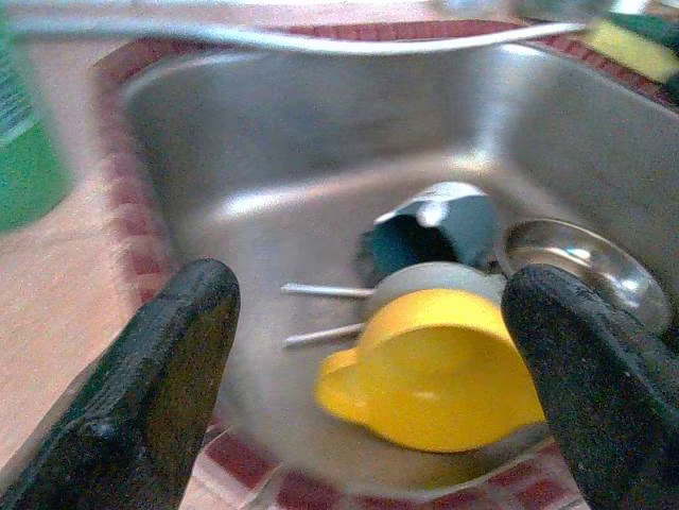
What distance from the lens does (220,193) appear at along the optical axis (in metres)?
0.357

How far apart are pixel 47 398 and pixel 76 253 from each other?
5.4 centimetres

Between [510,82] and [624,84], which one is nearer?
[624,84]

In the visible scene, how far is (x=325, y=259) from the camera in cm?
36.9

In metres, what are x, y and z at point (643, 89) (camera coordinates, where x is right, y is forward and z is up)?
(0.246, 0.349, 0.131)

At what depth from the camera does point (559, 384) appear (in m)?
0.082

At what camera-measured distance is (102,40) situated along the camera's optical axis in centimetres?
26.9

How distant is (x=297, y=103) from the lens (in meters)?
0.354

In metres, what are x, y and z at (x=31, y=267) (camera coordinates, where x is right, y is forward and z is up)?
(-0.102, 0.141, -0.005)

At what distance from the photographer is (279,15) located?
0.350 m

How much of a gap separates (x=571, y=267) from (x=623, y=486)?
1.206ft

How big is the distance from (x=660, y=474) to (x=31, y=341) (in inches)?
5.82

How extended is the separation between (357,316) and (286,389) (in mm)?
80

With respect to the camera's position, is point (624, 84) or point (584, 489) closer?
point (584, 489)

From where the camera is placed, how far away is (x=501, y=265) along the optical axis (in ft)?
1.112

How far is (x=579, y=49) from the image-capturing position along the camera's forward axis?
0.385 meters

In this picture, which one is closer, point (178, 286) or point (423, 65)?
point (178, 286)

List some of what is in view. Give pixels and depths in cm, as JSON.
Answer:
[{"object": "yellow cup", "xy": [434, 372], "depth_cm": 23.0}]
